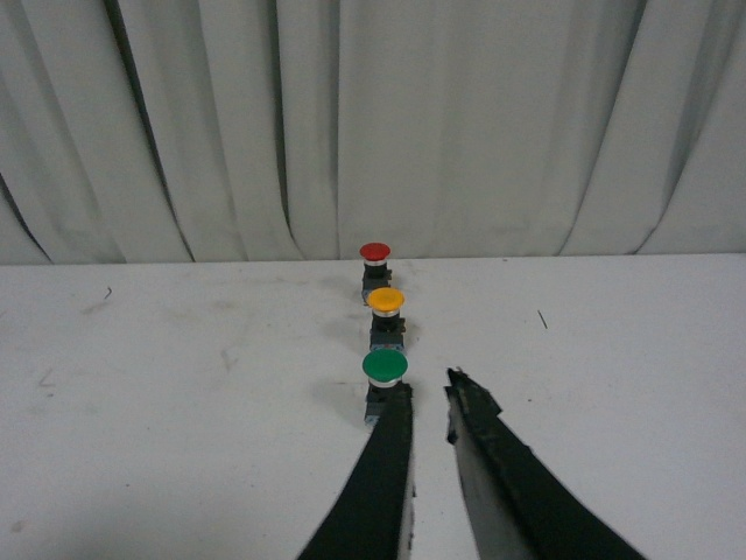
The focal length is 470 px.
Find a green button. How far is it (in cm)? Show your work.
Location: (384, 376)
Opposite edges: (363, 365), (407, 365)
Size in pixels = 407 − 363 = 44 px
Physical size ≈ 3.8 cm
Depth = focal length × physical size ÷ size in pixels = 470 × 3.8 ÷ 44 = 40.6 cm
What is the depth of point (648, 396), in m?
0.454
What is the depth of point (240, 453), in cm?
41.0
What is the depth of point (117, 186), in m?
0.633
